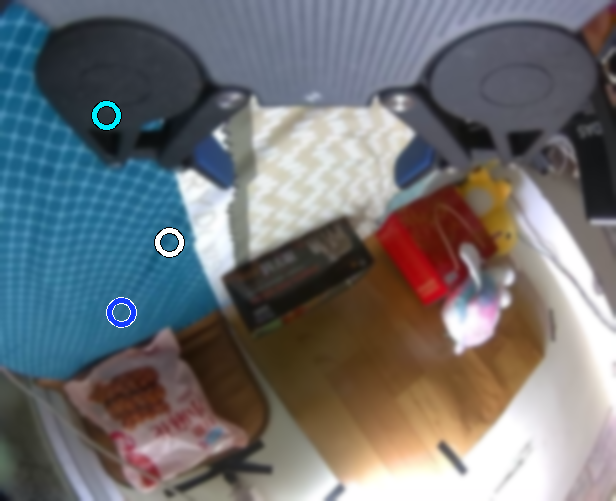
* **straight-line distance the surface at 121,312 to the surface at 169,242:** 0.122 m
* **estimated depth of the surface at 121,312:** 0.261 m
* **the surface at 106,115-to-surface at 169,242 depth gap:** 0.174 m
